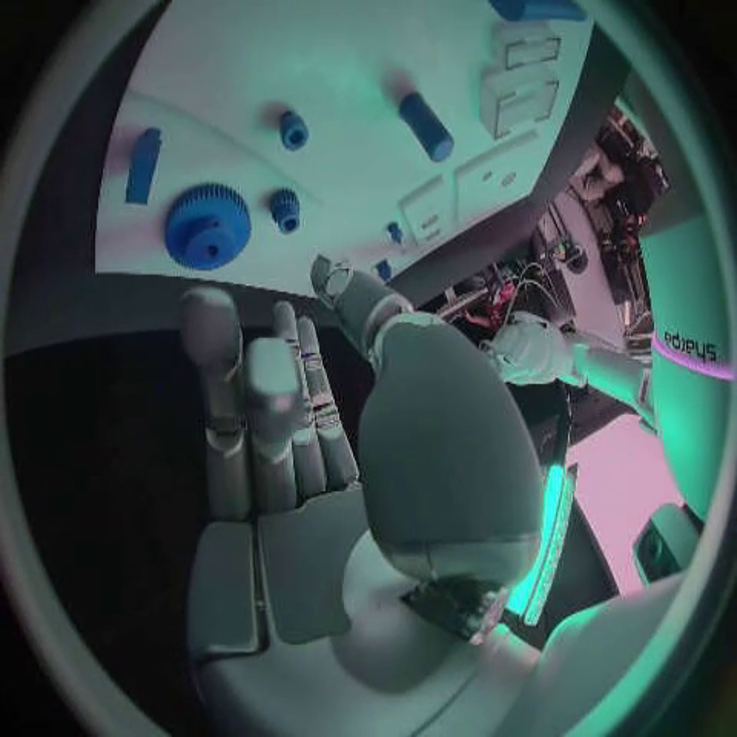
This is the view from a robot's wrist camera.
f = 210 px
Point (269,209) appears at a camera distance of 134 mm.
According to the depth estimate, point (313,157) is 108 mm from the camera.
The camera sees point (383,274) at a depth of 305 mm.
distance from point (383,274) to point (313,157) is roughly 207 mm
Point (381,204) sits 186 mm from the camera.
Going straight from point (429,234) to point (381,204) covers 109 mm.
